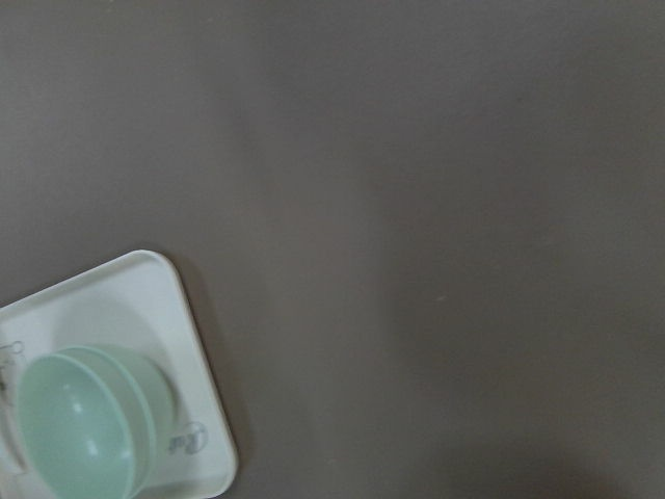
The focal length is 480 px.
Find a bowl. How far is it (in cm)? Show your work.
Location: (90, 428)
Opposite edges: (18, 422), (171, 422)
Apparent size = 171 - 18 = 153 px
Actual size ≈ 12.6 cm
Depth = focal length × actual size / apparent size = 480 × 12.6 / 153 = 39.5 cm
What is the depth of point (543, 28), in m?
0.296
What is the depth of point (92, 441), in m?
0.410
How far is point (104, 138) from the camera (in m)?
0.426
